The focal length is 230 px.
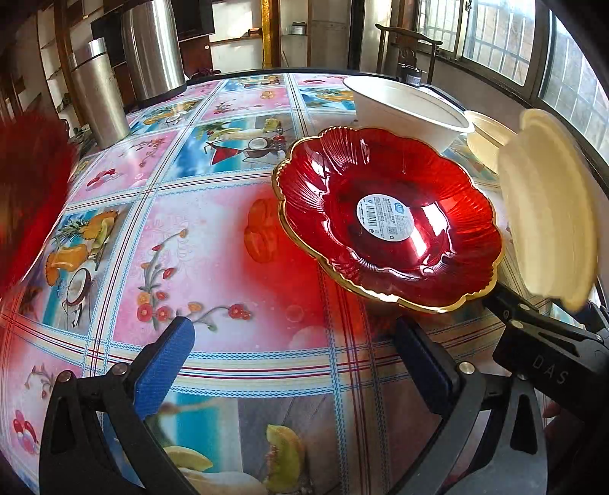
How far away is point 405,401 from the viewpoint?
87 mm

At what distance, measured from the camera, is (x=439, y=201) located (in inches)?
6.07

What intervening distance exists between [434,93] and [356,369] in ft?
2.181

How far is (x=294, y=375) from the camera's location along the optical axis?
0.098 meters

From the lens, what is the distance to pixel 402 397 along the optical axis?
8.9 centimetres

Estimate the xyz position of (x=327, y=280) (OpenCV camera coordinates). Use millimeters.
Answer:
(20, 17, 129)

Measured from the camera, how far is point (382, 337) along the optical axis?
10.8cm

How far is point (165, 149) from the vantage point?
0.228m

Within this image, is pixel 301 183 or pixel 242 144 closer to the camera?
pixel 301 183

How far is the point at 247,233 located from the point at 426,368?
0.125m

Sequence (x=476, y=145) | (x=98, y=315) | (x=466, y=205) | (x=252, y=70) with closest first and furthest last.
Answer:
(x=98, y=315) → (x=466, y=205) → (x=476, y=145) → (x=252, y=70)

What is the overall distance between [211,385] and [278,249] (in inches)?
3.38

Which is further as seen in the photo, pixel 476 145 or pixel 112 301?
pixel 476 145

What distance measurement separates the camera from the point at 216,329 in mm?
112

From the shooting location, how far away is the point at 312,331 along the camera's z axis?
0.111 metres

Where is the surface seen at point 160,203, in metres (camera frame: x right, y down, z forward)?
(-0.108, -0.038, 0.169)

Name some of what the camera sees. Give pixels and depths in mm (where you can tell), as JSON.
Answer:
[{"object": "large white bowl", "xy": [403, 102], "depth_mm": 236}, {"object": "red glass plate", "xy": [388, 217]}]

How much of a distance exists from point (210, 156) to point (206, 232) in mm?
100
